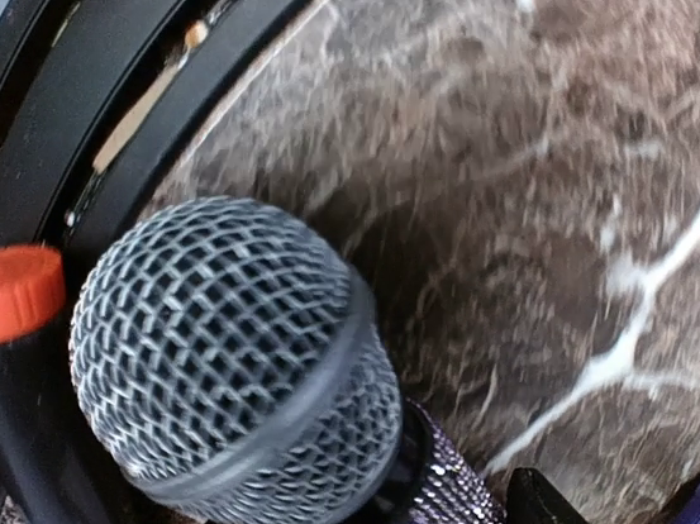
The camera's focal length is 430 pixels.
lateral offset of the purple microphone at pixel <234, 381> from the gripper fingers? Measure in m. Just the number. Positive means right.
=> -0.021
